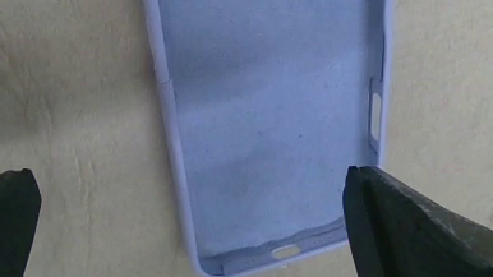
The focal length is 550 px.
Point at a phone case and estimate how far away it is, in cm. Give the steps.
Location: (267, 21)
Edges: (155, 64), (391, 34)
Apparent span = sqrt((391 - 155)**2 + (64 - 34)**2) = 238 px
Actual span ~ 8.0 cm
Distance = focal length * actual span / apparent span = 550 * 8.0 / 238 = 18.5 cm
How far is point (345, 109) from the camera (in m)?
0.198
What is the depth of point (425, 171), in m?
0.229
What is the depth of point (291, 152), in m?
0.199
